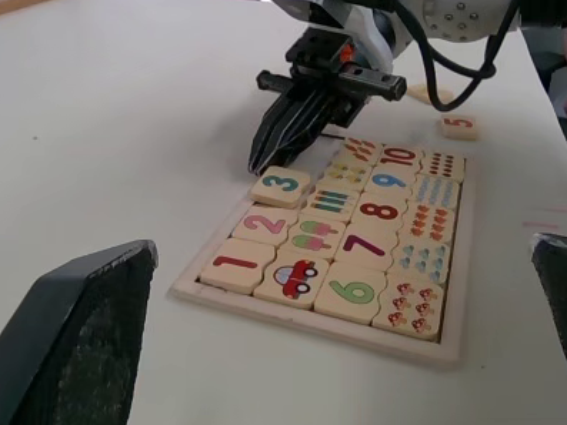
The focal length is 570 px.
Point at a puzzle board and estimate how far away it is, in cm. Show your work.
Pixel: (352, 254)
Edge pixels: (239, 205), (468, 265)
Apparent size = √((468 - 239)² + (265 - 205)²) = 237 px
Actual size ≈ 13.0 cm
Distance = focal length · actual size / apparent size = 570 · 13.0 / 237 = 31.3 cm
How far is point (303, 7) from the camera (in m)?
0.332
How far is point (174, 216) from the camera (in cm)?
31.6
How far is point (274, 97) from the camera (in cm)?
47.5
